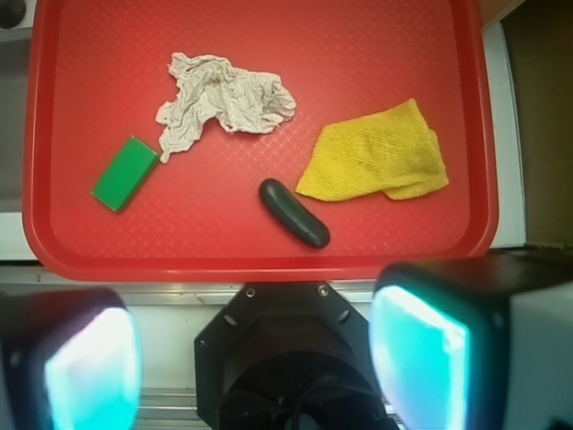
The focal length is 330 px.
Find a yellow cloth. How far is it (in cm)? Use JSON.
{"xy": [375, 155], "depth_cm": 26.1}
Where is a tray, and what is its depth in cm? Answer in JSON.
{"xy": [253, 254], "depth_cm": 27.5}
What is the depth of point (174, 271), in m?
0.26
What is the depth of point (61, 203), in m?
0.28
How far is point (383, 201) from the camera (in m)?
0.28
